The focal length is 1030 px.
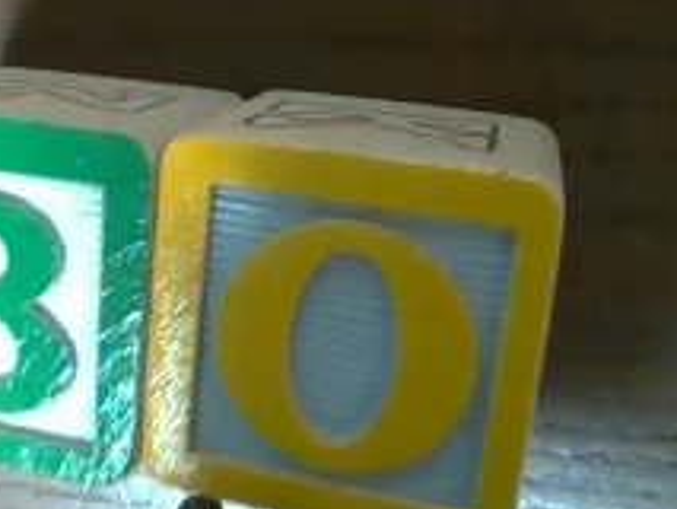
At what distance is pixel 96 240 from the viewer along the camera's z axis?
0.261 feet

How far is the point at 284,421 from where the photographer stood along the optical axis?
0.080 m

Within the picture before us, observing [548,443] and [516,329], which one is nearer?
[516,329]

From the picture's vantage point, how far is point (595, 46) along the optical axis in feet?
0.323

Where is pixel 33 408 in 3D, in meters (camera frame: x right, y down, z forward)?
(-0.026, 0.013, 0.085)

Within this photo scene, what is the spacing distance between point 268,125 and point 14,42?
0.135 feet

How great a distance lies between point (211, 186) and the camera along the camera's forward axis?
7.6 cm

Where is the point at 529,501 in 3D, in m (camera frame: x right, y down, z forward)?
(0.019, 0.025, 0.111)

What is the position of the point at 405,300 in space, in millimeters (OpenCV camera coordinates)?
(5, 3, 76)

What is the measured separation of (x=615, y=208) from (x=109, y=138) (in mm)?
50

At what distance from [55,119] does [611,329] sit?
0.058 m

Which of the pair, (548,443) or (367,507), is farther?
(548,443)

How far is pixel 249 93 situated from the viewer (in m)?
0.105

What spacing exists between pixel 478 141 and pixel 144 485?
0.199 ft

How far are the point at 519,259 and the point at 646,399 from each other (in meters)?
0.039

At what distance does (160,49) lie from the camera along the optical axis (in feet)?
0.347

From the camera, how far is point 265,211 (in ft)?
0.249

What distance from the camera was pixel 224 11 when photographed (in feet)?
0.340

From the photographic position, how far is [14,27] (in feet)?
0.355

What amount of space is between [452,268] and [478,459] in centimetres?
1.5

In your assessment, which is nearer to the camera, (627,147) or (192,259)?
(192,259)
